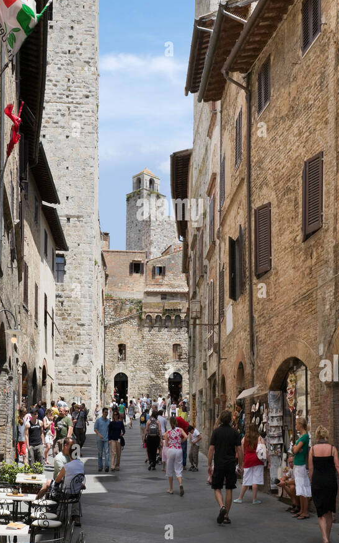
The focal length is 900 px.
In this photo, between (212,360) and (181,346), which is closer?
(212,360)

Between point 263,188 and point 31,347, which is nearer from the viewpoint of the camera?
point 263,188

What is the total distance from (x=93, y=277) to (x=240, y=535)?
33.1m

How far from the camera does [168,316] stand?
226ft

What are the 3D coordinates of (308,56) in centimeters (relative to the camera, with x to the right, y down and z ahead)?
(230, -354, 1468)

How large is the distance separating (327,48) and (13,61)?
7423mm

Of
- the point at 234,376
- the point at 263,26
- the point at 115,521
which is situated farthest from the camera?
the point at 234,376

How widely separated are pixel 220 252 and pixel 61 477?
13.0 metres

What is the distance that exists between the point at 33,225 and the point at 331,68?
53.4 feet

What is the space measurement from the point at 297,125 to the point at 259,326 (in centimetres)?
447

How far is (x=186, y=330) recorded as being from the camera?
68.6 m

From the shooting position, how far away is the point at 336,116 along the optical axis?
13.1 metres

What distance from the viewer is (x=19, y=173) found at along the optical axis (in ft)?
70.7

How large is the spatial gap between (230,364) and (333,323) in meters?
9.15

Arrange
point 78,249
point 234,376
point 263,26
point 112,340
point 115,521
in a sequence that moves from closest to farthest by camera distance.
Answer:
point 115,521 < point 263,26 < point 234,376 < point 78,249 < point 112,340

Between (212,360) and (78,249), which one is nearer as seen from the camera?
(212,360)

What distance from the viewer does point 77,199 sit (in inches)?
1714

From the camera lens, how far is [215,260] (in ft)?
86.4

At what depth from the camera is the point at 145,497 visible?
15870 millimetres

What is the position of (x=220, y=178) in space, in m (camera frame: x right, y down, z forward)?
(1.41, -2.55, 24.53)

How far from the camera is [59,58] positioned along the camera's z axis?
4288 cm

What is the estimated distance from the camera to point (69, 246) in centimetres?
4321

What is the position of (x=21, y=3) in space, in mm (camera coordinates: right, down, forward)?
(-1792, -3246, 10767)
